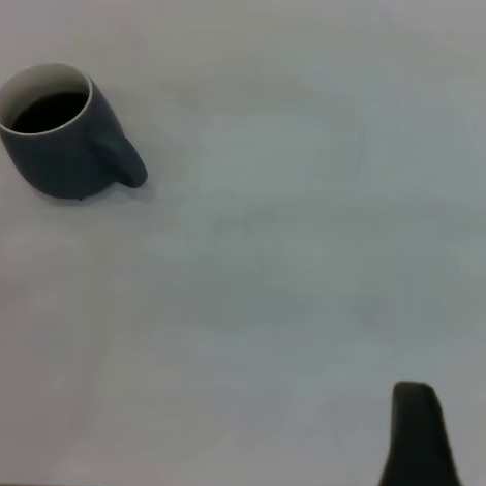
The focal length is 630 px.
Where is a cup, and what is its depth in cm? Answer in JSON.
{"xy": [72, 147], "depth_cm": 51.0}
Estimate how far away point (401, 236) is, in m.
0.55
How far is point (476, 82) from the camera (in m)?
0.64
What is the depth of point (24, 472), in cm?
45.2
